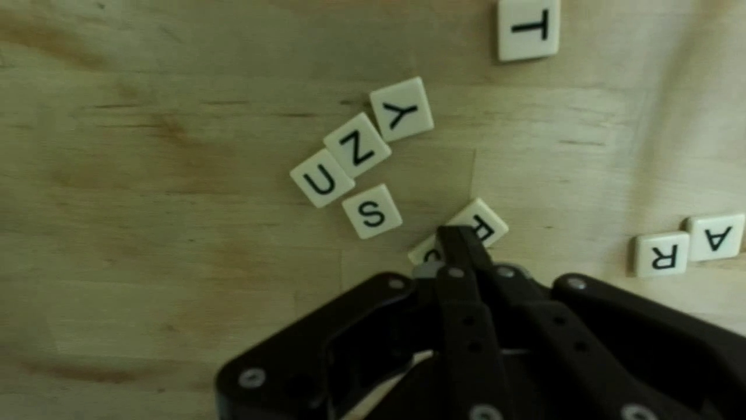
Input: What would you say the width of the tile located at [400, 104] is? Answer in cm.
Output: About 1.9 centimeters.
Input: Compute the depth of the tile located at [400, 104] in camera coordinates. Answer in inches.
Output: About 5.9 inches.
